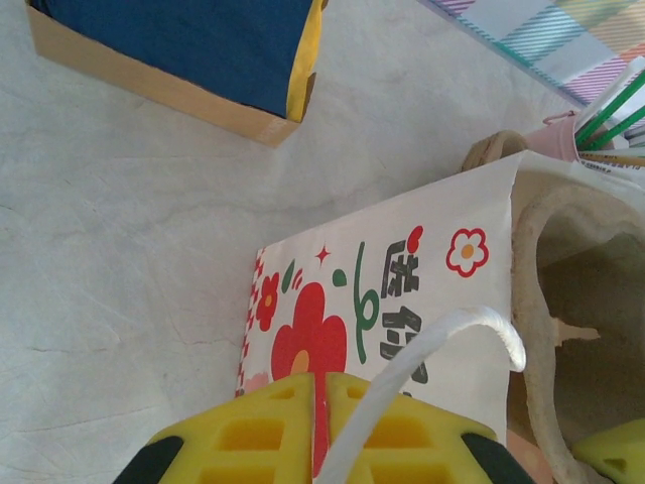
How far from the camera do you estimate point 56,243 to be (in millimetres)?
290

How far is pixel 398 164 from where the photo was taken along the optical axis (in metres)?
0.468

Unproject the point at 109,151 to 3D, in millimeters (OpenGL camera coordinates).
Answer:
(-167, 74, -317)

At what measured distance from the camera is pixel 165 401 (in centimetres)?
30.9

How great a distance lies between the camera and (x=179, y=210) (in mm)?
338

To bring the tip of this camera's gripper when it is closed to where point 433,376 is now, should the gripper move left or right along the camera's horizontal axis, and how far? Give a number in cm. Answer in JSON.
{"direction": "right", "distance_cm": 4.1}

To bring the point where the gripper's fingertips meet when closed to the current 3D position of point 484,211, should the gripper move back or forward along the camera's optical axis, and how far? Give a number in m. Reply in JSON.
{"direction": "forward", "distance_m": 0.040}

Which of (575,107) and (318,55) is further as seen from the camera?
(575,107)

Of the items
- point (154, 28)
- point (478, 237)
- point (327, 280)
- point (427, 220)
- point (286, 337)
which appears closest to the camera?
point (478, 237)

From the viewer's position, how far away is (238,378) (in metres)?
0.336

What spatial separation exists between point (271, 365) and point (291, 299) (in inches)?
1.96

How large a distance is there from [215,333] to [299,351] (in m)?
0.127

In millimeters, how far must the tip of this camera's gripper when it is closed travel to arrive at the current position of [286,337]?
169

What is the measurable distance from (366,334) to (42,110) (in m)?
0.298

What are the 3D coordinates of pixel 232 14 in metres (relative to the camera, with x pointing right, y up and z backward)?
(-0.075, 0.204, -0.350)

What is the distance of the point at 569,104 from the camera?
0.716 meters

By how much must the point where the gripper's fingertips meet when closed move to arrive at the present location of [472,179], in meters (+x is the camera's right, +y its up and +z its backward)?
(0.056, 0.058, -0.051)

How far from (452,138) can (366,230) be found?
1.258 feet

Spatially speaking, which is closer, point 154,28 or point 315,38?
point 154,28

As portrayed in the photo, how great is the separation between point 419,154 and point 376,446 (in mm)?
458

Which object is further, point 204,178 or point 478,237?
point 204,178

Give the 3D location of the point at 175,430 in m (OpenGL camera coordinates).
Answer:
(-0.023, -0.031, -0.065)

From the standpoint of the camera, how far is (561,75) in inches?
26.97

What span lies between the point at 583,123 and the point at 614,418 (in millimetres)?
433

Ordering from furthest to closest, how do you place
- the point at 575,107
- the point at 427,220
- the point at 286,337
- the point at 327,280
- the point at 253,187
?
the point at 575,107 → the point at 253,187 → the point at 286,337 → the point at 327,280 → the point at 427,220

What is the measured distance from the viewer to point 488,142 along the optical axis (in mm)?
440

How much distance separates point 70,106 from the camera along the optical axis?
30.8cm
